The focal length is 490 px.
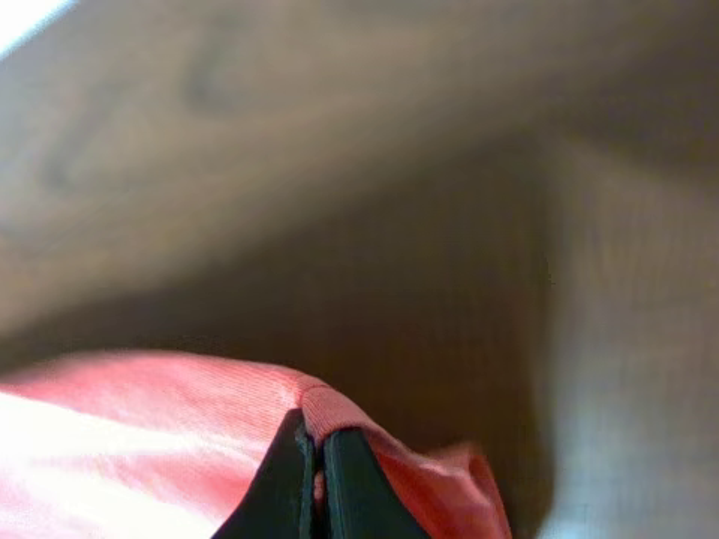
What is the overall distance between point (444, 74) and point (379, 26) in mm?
34

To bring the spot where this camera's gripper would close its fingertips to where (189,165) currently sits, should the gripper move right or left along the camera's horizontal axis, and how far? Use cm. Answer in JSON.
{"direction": "left", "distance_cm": 7.8}

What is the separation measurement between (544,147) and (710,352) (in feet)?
0.256

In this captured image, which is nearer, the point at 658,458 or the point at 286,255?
the point at 658,458

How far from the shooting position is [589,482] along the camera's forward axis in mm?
166

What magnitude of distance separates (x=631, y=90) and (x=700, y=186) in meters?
0.035

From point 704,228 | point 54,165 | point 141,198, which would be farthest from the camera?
point 54,165

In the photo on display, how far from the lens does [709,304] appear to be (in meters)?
0.149

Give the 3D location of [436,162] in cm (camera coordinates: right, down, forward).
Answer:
(2.8, -4.0, 18.2)

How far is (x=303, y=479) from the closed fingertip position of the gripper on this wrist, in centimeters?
2.9

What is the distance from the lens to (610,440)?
0.163 metres

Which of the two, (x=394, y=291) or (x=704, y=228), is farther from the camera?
(x=394, y=291)

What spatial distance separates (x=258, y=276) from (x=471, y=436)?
0.373 ft

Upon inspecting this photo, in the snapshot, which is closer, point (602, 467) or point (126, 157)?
point (602, 467)

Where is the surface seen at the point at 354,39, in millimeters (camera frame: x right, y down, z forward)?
(-2, -92, 194)

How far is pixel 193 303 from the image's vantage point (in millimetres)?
245

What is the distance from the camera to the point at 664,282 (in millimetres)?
153

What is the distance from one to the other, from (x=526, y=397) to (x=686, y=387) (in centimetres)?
4.6

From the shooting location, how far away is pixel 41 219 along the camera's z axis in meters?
0.307

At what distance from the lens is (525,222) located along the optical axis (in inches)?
6.70

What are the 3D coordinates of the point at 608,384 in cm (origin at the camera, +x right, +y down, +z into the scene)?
(7.9, 3.7, 16.2)

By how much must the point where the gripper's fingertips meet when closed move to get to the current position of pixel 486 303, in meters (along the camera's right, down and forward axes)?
(0.053, -0.022, 0.083)

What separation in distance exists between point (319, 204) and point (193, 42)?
0.363 ft

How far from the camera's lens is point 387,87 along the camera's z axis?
0.189 meters

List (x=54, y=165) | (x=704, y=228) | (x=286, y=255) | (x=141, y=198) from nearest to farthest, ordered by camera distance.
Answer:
1. (x=704, y=228)
2. (x=286, y=255)
3. (x=141, y=198)
4. (x=54, y=165)

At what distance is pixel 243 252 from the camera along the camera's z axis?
228 mm

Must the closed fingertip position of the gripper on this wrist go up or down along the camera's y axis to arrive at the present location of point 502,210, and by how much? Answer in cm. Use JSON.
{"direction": "up", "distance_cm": 5.5}
